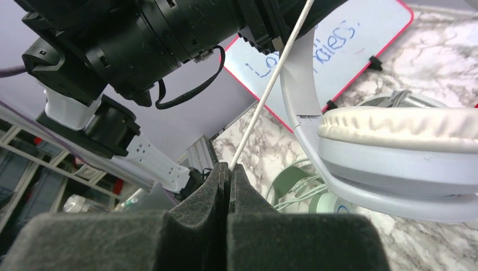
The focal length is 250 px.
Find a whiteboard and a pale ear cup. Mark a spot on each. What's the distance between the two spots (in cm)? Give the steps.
Whiteboard: pixel (362, 26), depth ≈ 61.2 cm
Pale ear cup: pixel (407, 128), depth ≈ 9.0 cm
Difference in the image plane ≈ 37.0 cm
Depth difference = 61.2 - 9.0 = 52.2 cm
Straight-line distance = √(difference in the image plane² + depth difference²) = √(37.0² + 52.2²) = 64.0 cm
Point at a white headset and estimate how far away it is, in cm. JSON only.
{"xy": [392, 155], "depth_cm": 9.3}
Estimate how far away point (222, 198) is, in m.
0.094
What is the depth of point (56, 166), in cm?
227.5
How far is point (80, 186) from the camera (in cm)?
249.9
